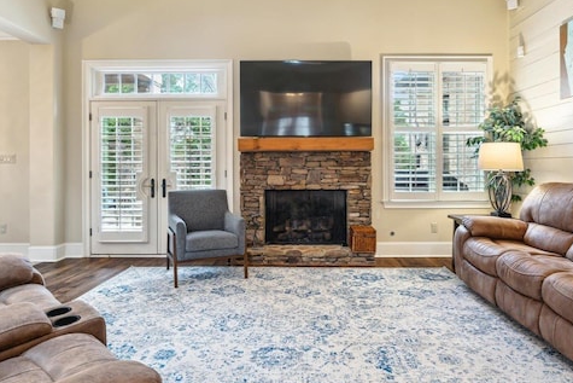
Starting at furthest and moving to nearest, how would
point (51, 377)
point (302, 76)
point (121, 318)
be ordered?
point (302, 76) → point (121, 318) → point (51, 377)

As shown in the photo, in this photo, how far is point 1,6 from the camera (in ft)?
12.7

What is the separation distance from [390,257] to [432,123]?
1.86m

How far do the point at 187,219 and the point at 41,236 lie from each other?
82.2 inches

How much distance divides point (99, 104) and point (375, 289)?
13.7 feet

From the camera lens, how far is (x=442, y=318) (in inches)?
118

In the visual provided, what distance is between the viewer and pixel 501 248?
3.12 meters

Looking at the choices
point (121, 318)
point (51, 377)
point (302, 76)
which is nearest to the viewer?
point (51, 377)

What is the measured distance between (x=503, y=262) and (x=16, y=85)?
602 cm

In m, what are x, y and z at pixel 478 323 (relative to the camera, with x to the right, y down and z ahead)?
(1.49, 1.01, 2.89)

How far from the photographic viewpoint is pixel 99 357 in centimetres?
147

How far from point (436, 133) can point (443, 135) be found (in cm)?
10

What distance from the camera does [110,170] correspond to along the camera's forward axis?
504 centimetres

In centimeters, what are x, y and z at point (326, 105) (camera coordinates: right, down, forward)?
(51, -109, 462)

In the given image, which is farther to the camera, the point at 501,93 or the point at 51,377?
the point at 501,93

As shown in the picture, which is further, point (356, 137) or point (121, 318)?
point (356, 137)

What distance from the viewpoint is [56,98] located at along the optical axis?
4.86 meters

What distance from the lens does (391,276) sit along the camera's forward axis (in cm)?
411

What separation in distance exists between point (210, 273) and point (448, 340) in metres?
2.53

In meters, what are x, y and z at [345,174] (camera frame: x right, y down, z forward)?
(0.77, -0.23, 4.78)

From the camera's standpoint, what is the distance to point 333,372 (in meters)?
2.26

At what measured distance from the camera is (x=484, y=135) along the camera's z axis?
15.3 ft

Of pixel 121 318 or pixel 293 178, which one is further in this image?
pixel 293 178
